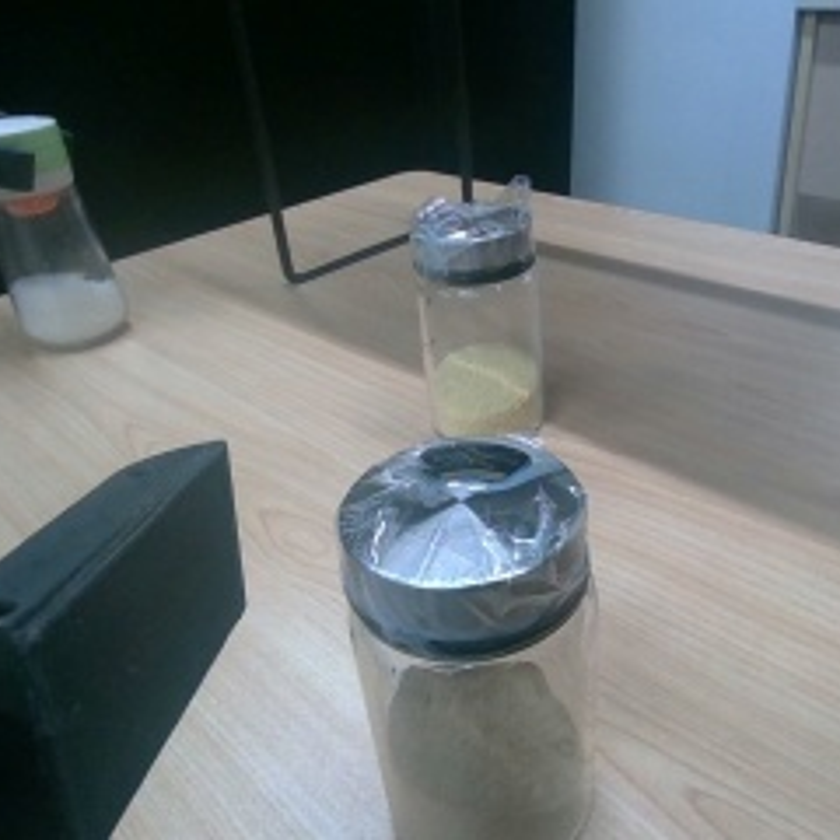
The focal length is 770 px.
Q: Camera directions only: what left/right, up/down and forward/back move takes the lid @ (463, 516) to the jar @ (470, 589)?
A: 0.2 cm to the right, 1.3 cm down, 1.5 cm back
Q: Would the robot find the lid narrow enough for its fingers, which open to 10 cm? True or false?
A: true
